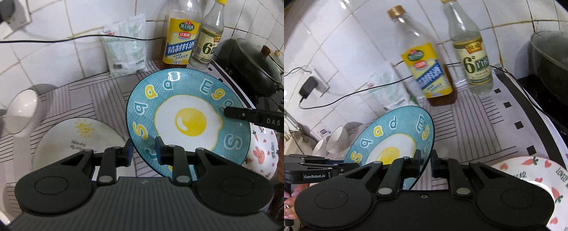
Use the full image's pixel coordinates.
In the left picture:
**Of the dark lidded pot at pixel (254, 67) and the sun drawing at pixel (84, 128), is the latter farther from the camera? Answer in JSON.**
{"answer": false}

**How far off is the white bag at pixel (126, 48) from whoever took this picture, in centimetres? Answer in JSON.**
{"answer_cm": 26.5}

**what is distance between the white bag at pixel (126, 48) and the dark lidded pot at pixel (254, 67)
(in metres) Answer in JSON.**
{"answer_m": 0.403}

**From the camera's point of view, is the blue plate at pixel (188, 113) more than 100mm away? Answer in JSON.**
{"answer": true}

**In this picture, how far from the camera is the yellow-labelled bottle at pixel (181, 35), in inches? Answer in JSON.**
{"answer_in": 10.3}

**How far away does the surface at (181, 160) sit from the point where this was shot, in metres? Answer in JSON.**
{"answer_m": 0.079}

